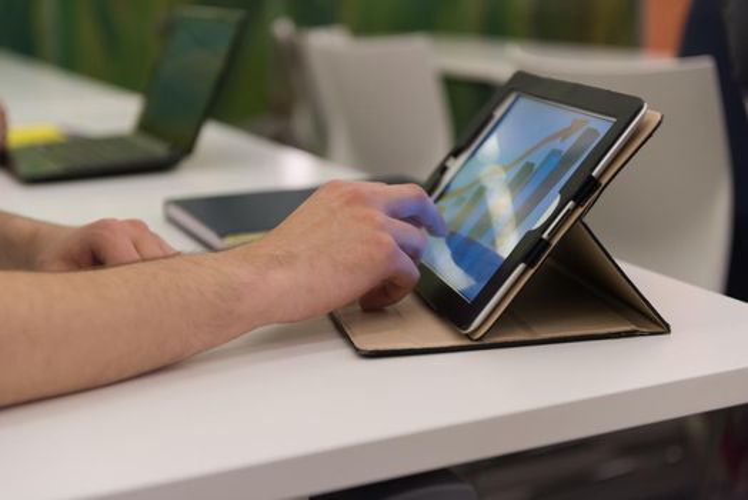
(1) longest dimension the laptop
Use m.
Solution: 0.3
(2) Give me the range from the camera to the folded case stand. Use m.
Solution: 1.2
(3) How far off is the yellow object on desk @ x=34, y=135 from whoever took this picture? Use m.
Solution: 1.8
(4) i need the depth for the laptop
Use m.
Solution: 1.8
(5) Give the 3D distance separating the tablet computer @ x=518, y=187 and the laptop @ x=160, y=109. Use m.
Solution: 0.7
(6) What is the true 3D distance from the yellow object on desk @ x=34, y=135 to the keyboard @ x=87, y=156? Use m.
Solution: 0.2
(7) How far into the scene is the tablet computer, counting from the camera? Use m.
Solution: 1.1
